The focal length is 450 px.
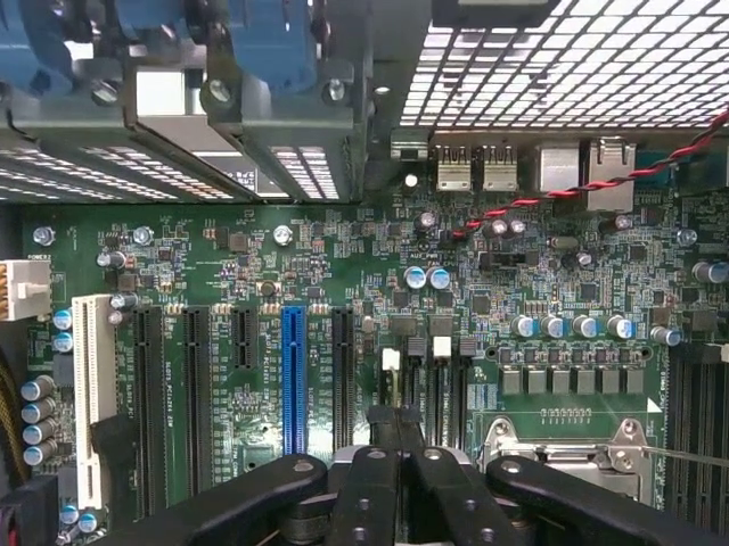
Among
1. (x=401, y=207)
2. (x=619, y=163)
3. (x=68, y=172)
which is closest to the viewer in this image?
(x=68, y=172)

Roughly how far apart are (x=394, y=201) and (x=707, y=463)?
0.175 meters

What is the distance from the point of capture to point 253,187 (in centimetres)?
15.9

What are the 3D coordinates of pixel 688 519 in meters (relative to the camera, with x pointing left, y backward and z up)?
(-0.141, -0.193, -0.105)

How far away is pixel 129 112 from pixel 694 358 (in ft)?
0.687

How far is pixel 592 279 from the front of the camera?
0.623ft

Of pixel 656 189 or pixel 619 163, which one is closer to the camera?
pixel 619 163

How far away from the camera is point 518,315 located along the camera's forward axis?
186mm

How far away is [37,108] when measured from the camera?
0.078 meters

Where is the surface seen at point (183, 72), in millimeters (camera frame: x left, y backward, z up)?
(33, -81, 38)

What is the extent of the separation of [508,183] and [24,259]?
202mm

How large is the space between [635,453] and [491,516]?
0.492 ft

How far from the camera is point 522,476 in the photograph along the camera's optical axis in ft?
0.315

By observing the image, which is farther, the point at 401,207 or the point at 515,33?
the point at 401,207

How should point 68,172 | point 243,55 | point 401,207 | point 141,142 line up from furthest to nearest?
point 401,207
point 68,172
point 141,142
point 243,55

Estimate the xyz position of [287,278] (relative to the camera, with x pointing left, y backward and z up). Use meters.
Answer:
(0.032, -0.188, 0.000)

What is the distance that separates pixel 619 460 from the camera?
187 millimetres

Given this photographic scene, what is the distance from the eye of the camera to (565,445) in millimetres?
189

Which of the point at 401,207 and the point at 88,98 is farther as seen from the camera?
the point at 401,207

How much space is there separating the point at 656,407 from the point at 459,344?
0.096 m

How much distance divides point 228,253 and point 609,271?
162 millimetres

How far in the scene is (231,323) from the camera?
182 mm

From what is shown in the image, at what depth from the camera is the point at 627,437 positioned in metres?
0.191
